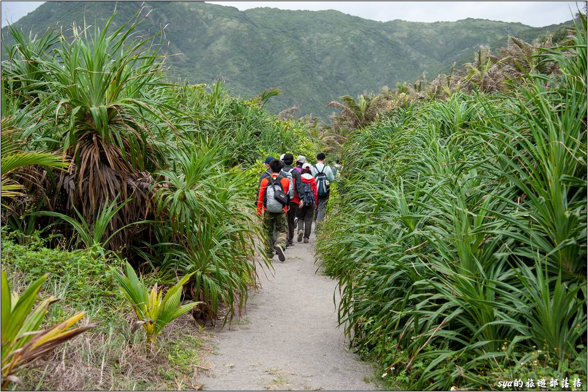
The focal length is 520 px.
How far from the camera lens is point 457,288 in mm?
3652

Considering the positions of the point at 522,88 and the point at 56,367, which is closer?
the point at 56,367

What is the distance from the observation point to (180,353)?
423cm

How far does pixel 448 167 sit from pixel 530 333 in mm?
2652

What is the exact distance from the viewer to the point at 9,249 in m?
4.29

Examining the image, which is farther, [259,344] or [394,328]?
[259,344]

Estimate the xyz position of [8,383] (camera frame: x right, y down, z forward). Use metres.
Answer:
(-1.69, 1.11, 3.04)

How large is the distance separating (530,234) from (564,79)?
1383 mm

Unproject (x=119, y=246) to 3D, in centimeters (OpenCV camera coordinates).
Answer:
(-177, 51, 522)

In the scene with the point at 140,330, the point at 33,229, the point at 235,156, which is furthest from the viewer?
the point at 235,156

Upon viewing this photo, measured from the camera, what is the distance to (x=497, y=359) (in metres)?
3.46

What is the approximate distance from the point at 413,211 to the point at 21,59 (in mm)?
4611

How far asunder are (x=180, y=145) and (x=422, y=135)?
362 centimetres

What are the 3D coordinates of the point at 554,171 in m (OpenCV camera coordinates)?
(1.73, -0.16, 3.42)

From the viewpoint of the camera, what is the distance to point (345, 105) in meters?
26.9

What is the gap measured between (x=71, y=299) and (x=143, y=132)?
1.95 meters

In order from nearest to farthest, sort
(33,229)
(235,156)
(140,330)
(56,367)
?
(56,367) → (140,330) → (33,229) → (235,156)

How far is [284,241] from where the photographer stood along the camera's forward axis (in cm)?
988

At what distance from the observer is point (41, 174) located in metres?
5.04

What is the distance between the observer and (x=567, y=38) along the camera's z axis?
14.8 ft

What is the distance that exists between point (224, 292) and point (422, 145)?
3.78 metres

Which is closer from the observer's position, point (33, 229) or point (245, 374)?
point (245, 374)

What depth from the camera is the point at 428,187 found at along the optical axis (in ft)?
17.4
